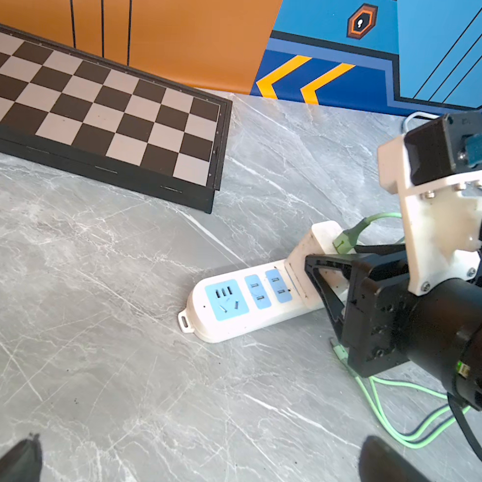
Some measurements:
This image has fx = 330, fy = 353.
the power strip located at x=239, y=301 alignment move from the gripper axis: Right by 1.3 inches, down by 2.9 inches
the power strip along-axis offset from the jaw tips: 7.6 inches
